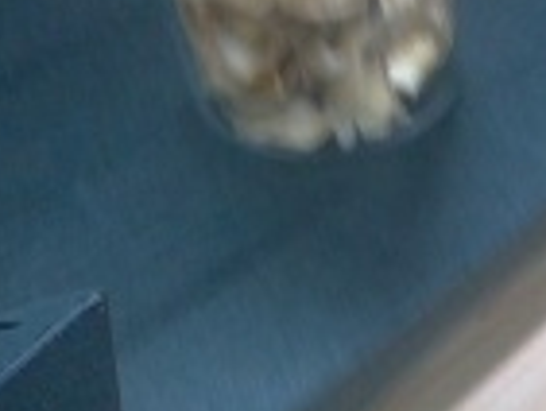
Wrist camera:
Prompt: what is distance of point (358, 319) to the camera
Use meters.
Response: 0.170

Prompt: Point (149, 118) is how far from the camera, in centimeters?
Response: 23.3

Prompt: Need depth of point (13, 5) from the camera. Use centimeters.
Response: 28.8

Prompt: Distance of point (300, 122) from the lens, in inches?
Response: 8.0

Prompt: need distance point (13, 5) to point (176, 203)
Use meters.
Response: 0.117

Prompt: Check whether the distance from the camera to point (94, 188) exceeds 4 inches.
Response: Yep.

